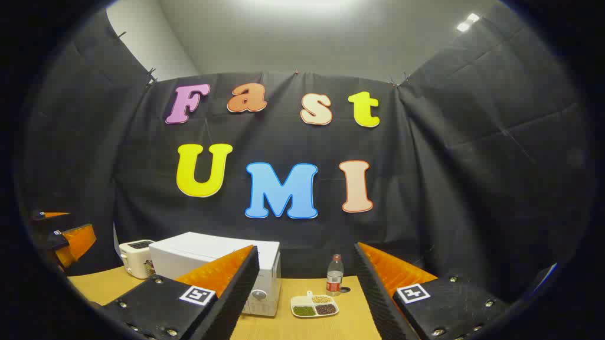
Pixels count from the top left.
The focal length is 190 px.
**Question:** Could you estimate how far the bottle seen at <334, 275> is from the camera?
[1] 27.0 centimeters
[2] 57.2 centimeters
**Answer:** [2] 57.2 centimeters

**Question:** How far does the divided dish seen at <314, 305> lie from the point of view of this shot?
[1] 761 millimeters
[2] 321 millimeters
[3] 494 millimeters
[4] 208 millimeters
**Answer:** [3] 494 millimeters

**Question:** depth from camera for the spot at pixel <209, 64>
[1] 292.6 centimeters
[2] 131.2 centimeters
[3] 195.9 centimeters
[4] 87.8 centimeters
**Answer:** [3] 195.9 centimeters

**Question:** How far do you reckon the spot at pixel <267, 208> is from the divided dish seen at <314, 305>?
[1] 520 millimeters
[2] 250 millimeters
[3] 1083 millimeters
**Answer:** [1] 520 millimeters

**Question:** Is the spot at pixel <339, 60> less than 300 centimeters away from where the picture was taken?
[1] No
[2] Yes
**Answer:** [2] Yes

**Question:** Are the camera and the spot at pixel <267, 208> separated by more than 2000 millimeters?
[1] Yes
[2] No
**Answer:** [2] No

